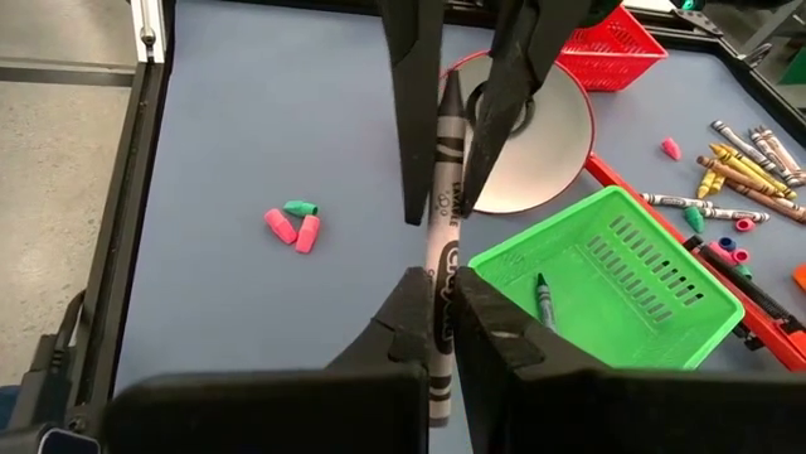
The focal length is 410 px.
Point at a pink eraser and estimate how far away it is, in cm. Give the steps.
Pixel: (281, 226)
Edge pixels: (268, 211), (293, 241)
Size in pixels = √((293 - 268)² + (241 - 211)²) = 39 px
Actual size ≈ 2.6 cm
Distance from the camera = focal length × actual size / size in pixels = 410 × 2.6 / 39 = 27.3 cm
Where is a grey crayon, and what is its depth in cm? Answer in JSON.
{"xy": [451, 124], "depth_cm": 9.6}
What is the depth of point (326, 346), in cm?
24.1
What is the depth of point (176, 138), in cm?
30.6
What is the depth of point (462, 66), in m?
0.288
